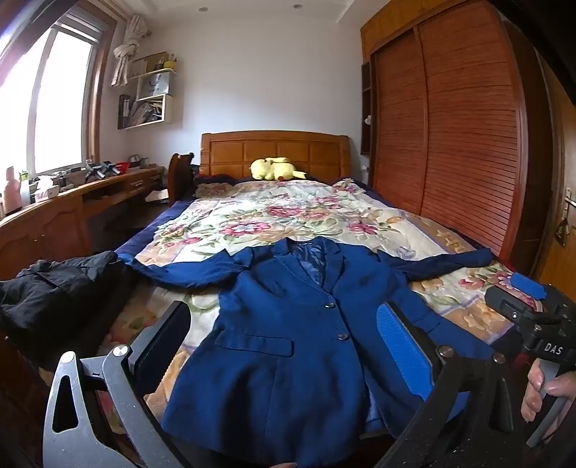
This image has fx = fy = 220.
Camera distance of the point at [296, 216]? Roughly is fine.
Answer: 110 cm
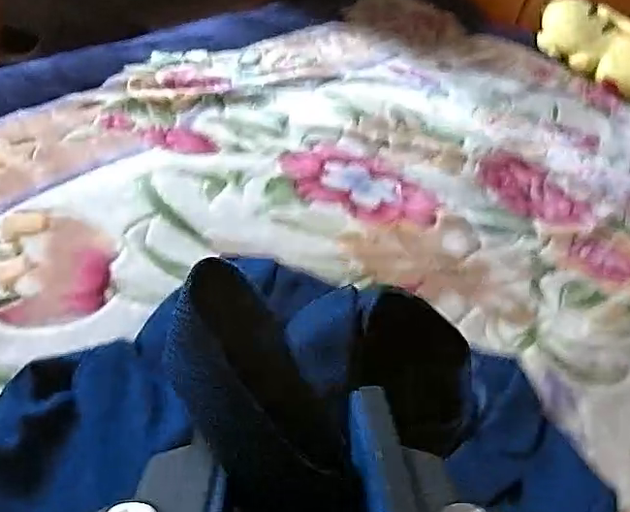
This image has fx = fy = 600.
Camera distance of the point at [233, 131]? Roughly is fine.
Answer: 76 cm
